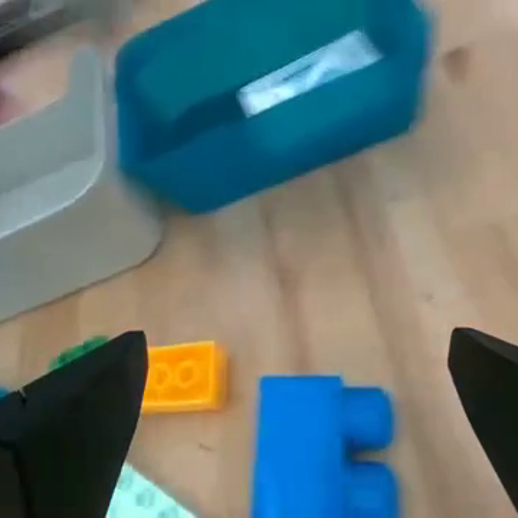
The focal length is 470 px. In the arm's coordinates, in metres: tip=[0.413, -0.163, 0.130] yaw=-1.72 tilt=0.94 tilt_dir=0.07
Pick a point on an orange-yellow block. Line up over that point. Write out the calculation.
Orange-yellow block: pixel (179, 377)
Going straight down, the gripper lands at: (354, 442)
Gap right in the image ~ -0.089 m
Gap up in the image ~ 0.038 m
Image right, in the arm's axes = (cos(yaw), sin(yaw)) = (cos(-1.72), sin(-1.72)) = (-0.149, -0.989)
Image up, in the arm's axes = (-sin(yaw), cos(yaw)) = (0.989, -0.149)
Move = gap right * image right + gap up * image up = -0.089 * (-0.149, -0.989) + 0.038 * (0.989, -0.149) = (0.051, 0.082) m
Goal = tip + move = (0.413, -0.163) + (0.051, 0.082) = (0.464, -0.081) m
Length of the move = sqrt(0.051**2 + 0.082**2) = 0.097 m
Lined up before the move (within 0.02 m)? 0.097 >= 0.02, so no
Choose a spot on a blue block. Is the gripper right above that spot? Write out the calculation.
Blue block: pixel (323, 438)
Going straight down, the gripper lands at: (354, 442)
Gap right in the image ~ -0.012 m
Gap up in the image ~ 0.000 m
Image right, in the arm's axes = (cos(yaw), sin(yaw)) = (cos(-1.72), sin(-1.72)) = (-0.149, -0.989)
Image up, in the arm's axes = (-sin(yaw), cos(yaw)) = (0.989, -0.149)
Move = gap right * image right + gap up * image up = -0.012 * (-0.149, -0.989) + 0.000 * (0.989, -0.149) = (0.002, 0.012) m
Goal = tip + move = (0.413, -0.163) + (0.002, 0.012) = (0.415, -0.151) m
Length of the move = sqrt(0.002**2 + 0.012**2) = 0.012 m
Lined up (within 0.02 m)? 0.012 < 0.02, so yes
